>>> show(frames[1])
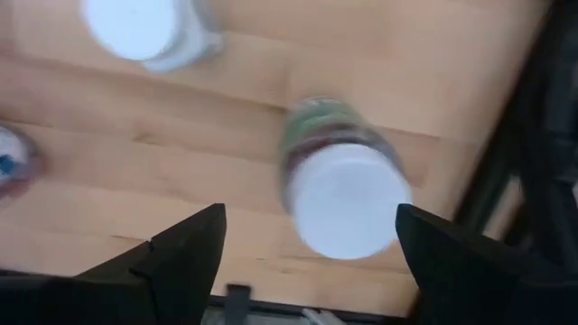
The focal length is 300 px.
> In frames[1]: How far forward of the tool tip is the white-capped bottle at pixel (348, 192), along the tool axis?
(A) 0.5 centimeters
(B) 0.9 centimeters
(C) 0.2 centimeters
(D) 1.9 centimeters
D
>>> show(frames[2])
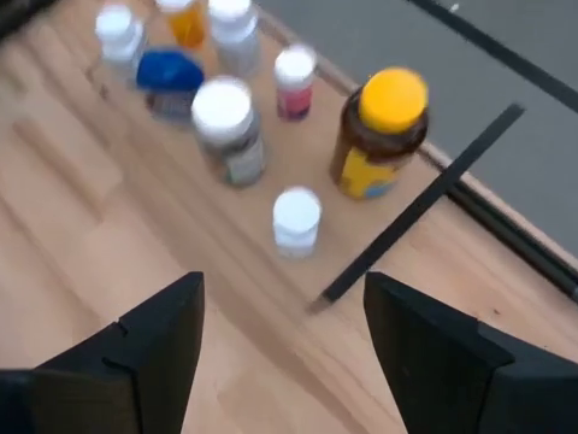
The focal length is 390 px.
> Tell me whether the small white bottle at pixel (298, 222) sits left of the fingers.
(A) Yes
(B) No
B
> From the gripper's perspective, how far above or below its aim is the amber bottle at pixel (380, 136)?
Up 0.7 centimeters.
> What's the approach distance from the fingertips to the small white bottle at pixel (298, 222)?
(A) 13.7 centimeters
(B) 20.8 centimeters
B
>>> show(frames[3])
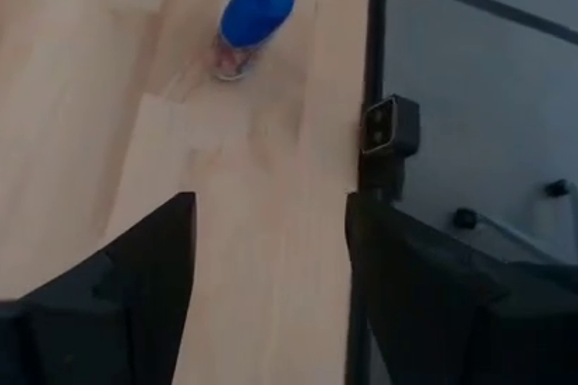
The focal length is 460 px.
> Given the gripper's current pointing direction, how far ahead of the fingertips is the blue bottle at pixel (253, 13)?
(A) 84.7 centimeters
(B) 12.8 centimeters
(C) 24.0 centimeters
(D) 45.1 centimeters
C
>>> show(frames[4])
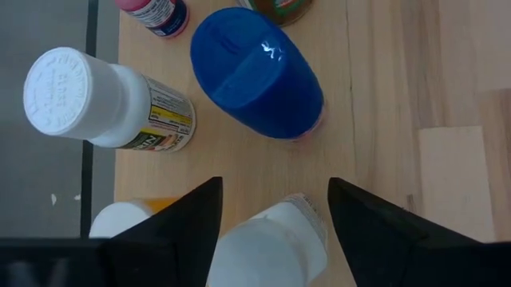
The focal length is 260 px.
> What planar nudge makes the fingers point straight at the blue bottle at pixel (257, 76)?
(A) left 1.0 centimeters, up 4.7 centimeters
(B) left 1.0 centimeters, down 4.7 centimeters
A
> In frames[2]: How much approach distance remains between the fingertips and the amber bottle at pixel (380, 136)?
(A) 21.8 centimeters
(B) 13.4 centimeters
A
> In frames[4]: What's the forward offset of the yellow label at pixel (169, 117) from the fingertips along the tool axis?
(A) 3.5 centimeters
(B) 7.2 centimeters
B
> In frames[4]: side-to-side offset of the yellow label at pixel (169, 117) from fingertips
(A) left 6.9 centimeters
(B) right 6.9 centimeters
A
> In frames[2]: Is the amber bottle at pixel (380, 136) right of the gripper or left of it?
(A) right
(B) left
A
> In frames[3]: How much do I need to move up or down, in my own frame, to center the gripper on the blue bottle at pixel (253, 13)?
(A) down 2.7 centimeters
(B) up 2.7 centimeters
B
